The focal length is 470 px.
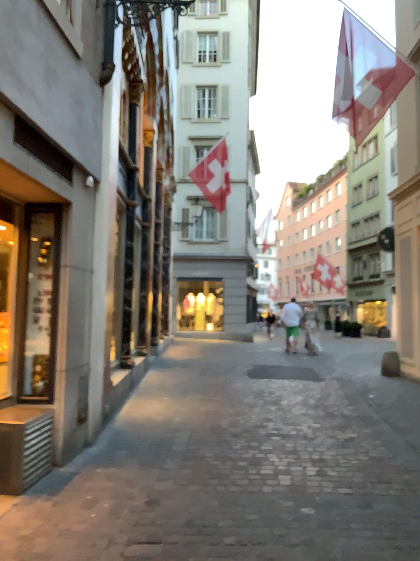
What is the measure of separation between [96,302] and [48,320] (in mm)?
514

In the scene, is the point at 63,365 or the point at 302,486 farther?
the point at 63,365

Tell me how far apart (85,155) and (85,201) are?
1.38 ft

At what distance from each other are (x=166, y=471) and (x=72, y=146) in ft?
9.07

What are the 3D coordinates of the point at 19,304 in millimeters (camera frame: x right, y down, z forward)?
(-1601, 255, 3994)

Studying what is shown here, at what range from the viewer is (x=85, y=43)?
13.8ft

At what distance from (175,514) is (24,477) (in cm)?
115

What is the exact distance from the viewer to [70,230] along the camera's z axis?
166 inches

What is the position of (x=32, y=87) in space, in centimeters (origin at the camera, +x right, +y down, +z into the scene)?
(-119, -125, 318)

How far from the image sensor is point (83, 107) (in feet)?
14.0

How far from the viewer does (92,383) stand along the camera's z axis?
450 cm

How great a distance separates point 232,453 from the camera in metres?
4.21

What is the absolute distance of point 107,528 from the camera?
9.26 feet

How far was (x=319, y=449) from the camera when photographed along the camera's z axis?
4320 millimetres

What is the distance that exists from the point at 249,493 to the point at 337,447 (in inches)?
54.6

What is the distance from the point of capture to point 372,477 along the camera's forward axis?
143 inches

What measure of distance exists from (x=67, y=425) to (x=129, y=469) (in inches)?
26.7

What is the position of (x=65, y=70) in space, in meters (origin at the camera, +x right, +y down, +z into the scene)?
(-1.15, -1.63, 3.77)

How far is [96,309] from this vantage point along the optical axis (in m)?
4.48
